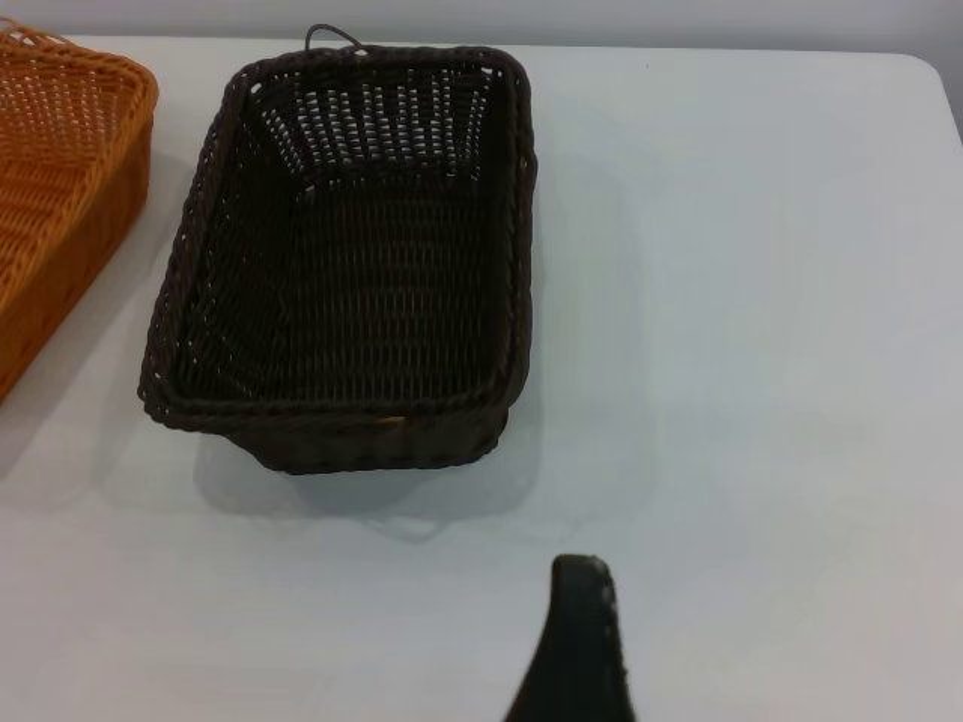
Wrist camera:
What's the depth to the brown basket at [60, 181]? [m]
roughly 0.670 meters
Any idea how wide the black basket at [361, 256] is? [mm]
roughly 199 millimeters
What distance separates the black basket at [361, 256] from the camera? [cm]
roughly 61.2 centimeters
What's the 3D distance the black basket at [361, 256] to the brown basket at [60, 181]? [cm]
roughly 24.0 centimeters
